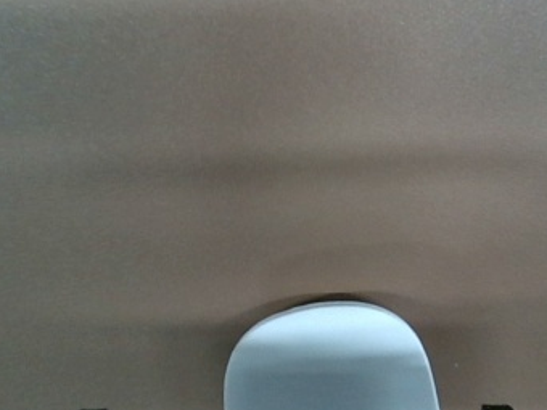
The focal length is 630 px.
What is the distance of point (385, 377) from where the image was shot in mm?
171

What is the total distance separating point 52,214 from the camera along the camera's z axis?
0.174 m

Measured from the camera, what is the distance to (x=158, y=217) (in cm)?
17.3

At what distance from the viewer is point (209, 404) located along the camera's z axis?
0.621ft

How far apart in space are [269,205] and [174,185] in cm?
2.6

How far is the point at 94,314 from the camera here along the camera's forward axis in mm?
182

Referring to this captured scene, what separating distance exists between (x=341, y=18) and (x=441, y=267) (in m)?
0.073

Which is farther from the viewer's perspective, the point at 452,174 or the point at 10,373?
the point at 10,373

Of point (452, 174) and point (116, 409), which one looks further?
point (116, 409)

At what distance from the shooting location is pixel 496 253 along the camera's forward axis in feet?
0.556

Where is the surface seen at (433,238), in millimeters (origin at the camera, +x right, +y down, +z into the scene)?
(44, 9, 169)

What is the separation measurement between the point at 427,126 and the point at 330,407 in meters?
0.081

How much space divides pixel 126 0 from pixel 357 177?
0.241ft

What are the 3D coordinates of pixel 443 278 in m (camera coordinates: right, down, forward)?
(0.048, 0.021, 0.173)

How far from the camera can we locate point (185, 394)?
0.189 metres

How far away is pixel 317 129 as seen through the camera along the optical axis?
0.162 meters

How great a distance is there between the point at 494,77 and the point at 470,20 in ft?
0.053

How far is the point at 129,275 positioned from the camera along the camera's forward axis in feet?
0.585

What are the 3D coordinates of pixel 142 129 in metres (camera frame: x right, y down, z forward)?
(-0.034, -0.020, 0.165)

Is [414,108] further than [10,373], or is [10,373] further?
[10,373]

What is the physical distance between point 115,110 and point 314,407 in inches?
3.78
